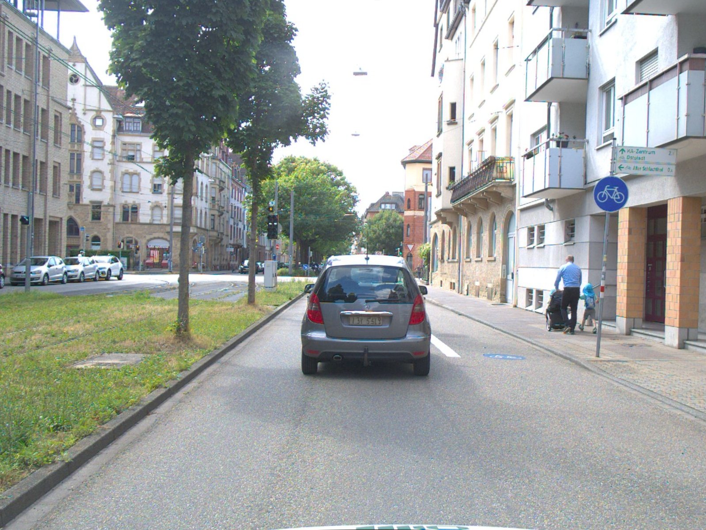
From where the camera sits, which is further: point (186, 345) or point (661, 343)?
point (661, 343)

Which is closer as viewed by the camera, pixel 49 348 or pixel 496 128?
pixel 49 348

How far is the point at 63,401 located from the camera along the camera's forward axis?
20.3ft

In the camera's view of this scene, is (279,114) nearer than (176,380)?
No

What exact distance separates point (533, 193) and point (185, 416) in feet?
52.1

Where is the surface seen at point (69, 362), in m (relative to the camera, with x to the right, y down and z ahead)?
(-3.76, 1.23, 9.56)

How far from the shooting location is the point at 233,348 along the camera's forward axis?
12.6 metres

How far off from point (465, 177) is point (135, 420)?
3352cm

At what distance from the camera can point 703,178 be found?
12.9 metres

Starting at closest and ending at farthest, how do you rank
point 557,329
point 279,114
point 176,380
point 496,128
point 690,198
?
point 176,380
point 690,198
point 557,329
point 279,114
point 496,128

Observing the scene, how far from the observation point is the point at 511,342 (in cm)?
1461

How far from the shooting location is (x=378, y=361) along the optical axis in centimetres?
911

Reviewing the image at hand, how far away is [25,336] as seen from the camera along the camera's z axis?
13.3 metres

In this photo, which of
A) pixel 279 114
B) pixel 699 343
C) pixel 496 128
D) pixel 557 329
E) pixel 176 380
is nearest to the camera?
pixel 176 380

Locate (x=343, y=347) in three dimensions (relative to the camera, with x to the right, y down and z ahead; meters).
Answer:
(-0.11, 0.99, 8.98)

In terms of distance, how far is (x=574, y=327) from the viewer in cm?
1646

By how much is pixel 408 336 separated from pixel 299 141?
12786 millimetres

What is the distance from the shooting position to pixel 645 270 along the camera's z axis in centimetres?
1617

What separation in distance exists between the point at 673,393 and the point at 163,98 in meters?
8.35

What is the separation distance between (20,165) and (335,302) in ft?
132

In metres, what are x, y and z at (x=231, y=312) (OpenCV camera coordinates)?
(-3.29, 1.22, 19.52)

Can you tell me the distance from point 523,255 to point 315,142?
30.8ft

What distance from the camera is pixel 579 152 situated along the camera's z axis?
19.0 m
